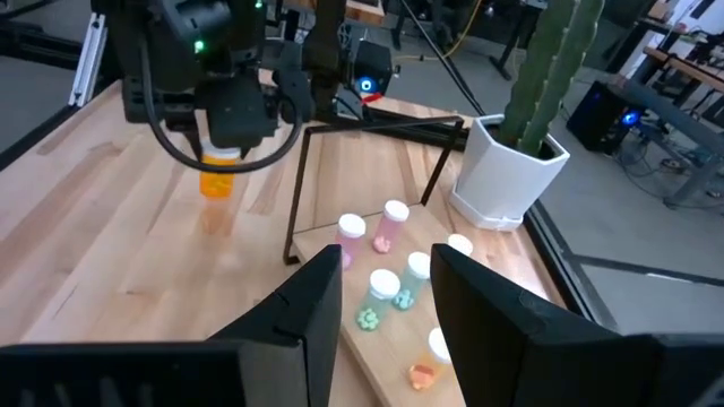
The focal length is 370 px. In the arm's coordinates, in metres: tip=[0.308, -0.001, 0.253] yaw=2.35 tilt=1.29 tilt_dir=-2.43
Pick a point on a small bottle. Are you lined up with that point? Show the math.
Small bottle: at (382, 278)
Going straight down, the gripper lands: below the picture
Gap right in the picture ≈ 0.046 m
Gap up in the picture ≈ 0.130 m
Picture right, in the arm's axes = (cos(yaw), sin(yaw)) = (cos(2.35), sin(2.35)) = (-0.703, 0.711)
Picture up, in the arm's axes = (-sin(yaw), cos(yaw)) = (-0.711, -0.703)
Move = gap right × picture right + gap up × picture up = 0.046 × (-0.703, 0.711) + 0.130 × (-0.711, -0.703) = (-0.125, -0.059) m
Goal = tip + move = (0.308, -0.001) + (-0.125, -0.059) = (0.183, -0.060) m
Distance to move = √((-0.125)² + (-0.059)²) = 0.138 m
Lined up (within 0.02 m)? 0.138 ≥ 0.02, so no
